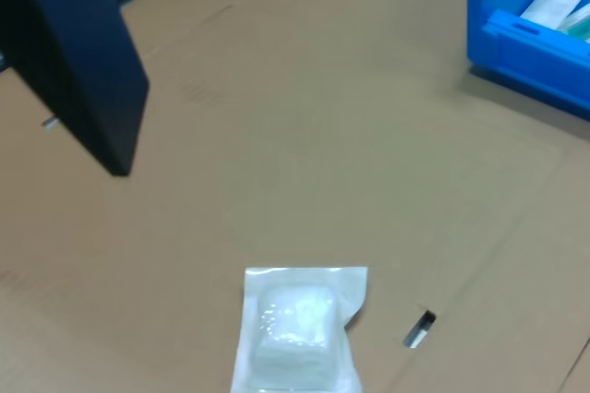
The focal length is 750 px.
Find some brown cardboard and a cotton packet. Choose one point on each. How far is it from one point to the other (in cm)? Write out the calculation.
Brown cardboard: pixel (320, 130), depth ≈ 54.7 cm
Cotton packet: pixel (293, 356), depth ≈ 38.2 cm
Gap in the image plane ≈ 12.4 cm
Depth gap = 54.7 - 38.2 = 16.5 cm
Distance = √(gap in the image plane² + depth gap²) = √(12.4² + 16.5²) = 20.6 cm
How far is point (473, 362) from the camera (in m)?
0.412
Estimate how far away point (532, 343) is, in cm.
42.1
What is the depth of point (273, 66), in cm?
60.1
